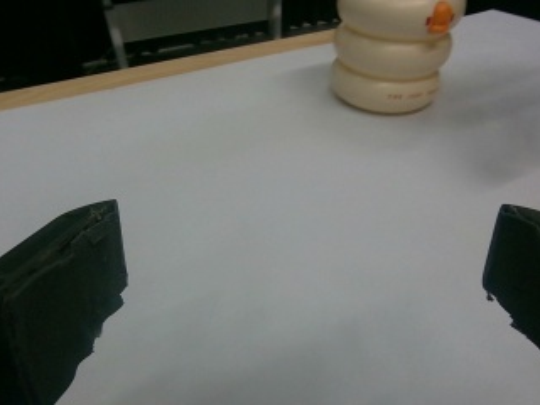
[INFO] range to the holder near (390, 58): 0.30 meters
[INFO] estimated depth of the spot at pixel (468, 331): 0.18 meters
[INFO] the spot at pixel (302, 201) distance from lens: 0.25 meters
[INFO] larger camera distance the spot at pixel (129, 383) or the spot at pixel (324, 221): the spot at pixel (324, 221)
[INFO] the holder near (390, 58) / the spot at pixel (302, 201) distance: 0.15 meters
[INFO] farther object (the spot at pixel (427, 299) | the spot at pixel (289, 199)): the spot at pixel (289, 199)
